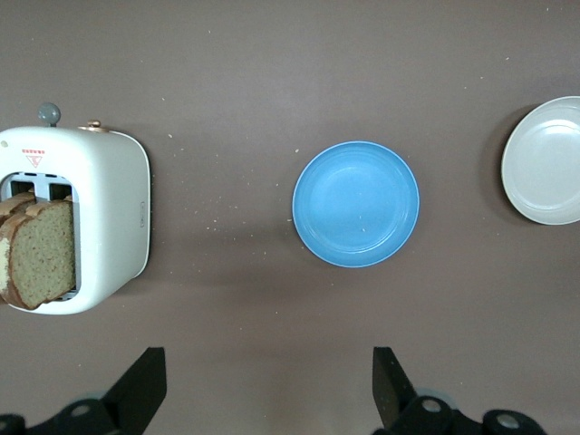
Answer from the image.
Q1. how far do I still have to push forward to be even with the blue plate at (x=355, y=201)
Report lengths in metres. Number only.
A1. 0.406

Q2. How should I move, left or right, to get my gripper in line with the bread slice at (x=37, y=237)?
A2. left

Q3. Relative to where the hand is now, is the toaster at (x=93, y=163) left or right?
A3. left

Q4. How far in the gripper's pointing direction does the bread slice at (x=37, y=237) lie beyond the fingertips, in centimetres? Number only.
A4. 20.1

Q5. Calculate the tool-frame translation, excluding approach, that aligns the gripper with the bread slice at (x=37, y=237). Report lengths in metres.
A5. left 0.256; up 0.027

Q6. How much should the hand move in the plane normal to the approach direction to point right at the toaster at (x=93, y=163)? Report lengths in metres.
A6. left 0.216; up 0.107

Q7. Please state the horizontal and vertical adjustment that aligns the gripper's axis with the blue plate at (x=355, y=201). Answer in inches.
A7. right 4.3; up 2.3

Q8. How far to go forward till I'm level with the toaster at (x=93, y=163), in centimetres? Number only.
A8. 24.1

